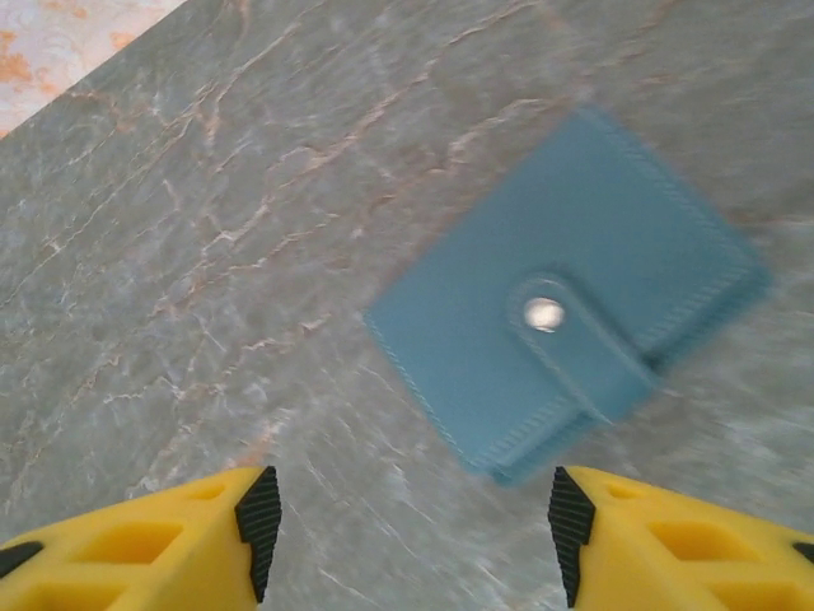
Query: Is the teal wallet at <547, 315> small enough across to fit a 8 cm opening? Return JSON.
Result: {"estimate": false}
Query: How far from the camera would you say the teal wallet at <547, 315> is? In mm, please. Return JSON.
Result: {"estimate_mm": 148}
